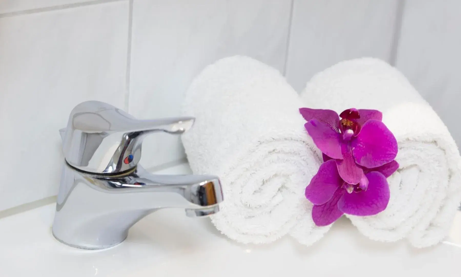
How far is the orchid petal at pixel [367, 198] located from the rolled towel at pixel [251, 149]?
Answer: About 9.9 centimetres, straight-line.
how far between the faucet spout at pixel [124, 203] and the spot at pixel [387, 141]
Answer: About 20.1 centimetres apart.
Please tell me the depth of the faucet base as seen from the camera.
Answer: Somewhere near 58.2 centimetres.
